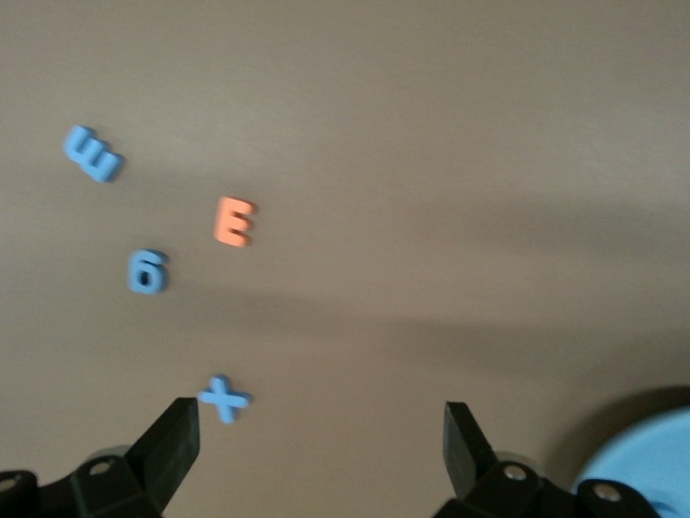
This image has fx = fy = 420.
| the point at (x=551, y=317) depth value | 27.8 centimetres |
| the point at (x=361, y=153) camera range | 27.4 centimetres |
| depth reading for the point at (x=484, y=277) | 27.9 centimetres |
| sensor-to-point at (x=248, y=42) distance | 27.0 centimetres |
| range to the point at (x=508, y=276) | 27.7 centimetres |
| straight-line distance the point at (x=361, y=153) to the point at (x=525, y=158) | 10.3 centimetres |
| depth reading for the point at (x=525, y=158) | 26.1 centimetres |
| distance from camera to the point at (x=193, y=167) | 29.2 centimetres |
